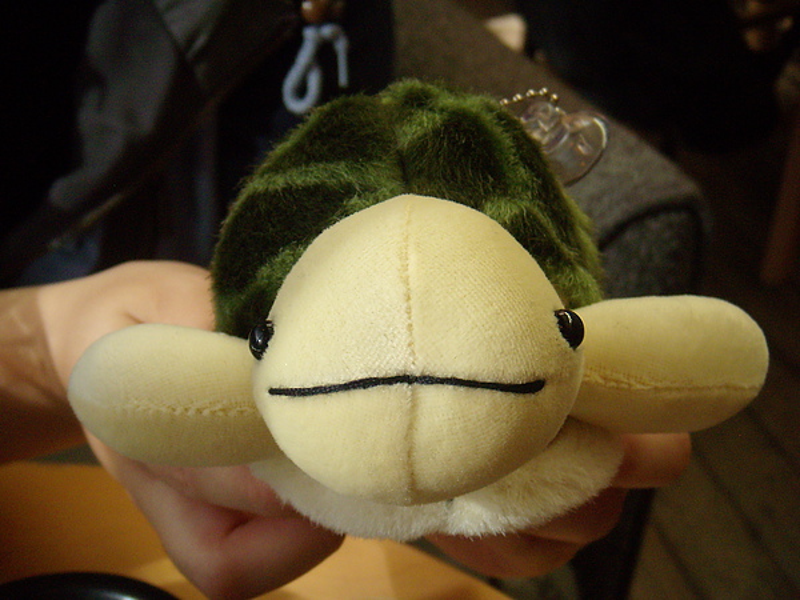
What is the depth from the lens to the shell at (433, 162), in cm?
36.5
